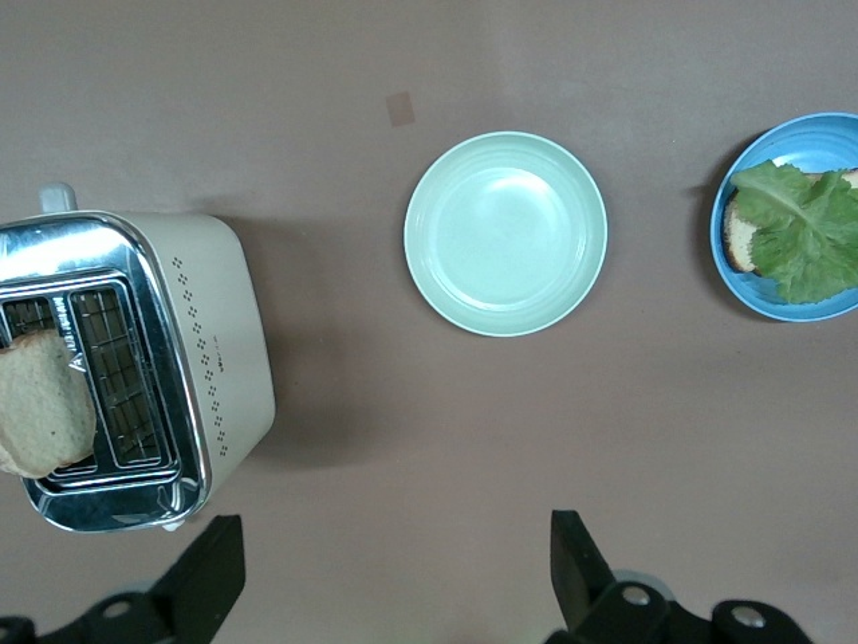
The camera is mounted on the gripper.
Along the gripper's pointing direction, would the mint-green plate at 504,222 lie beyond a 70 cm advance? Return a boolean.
false
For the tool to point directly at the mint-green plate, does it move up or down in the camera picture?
up
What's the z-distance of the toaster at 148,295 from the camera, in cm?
37.1 cm
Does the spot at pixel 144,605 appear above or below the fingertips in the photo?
below
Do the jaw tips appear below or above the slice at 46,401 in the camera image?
below
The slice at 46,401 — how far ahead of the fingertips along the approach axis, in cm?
21.6 cm
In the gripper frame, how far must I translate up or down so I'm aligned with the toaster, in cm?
6.7 cm up
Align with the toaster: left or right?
left
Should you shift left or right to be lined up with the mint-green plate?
right
